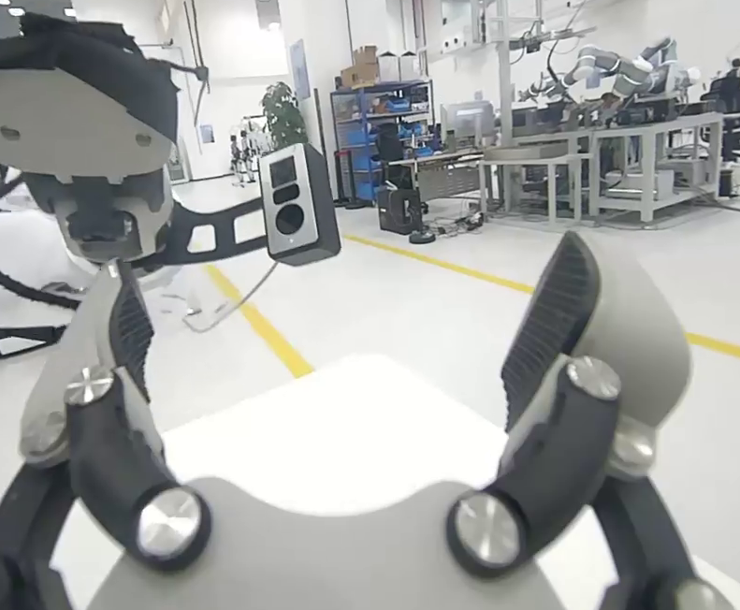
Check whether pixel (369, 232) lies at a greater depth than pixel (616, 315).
yes

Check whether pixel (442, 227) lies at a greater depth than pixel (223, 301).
yes

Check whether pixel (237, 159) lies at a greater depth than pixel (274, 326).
yes

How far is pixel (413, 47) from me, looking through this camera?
5.85 meters

